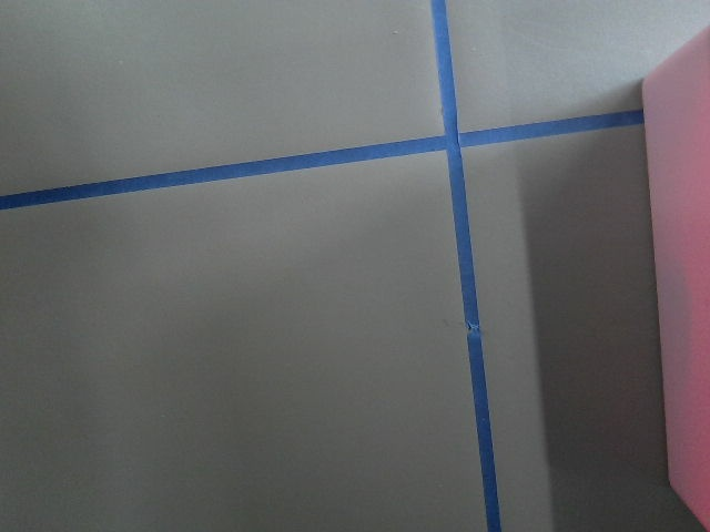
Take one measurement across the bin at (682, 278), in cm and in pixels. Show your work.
Physical size ≈ 29.3 cm
Edge pixels: (676, 52), (676, 491)
Size in pixels = 491 - 52 = 439 px
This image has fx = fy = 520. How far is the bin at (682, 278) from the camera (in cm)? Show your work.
Distance from the camera = focal length · physical size / size in pixels = 520 · 29.3 / 439 = 34.7 cm
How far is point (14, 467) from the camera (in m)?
0.40
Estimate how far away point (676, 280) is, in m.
0.33
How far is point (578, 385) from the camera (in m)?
0.37
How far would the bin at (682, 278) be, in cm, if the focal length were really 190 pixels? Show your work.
Distance from the camera = focal length · physical size / size in pixels = 190 · 29.3 / 439 = 12.7 cm
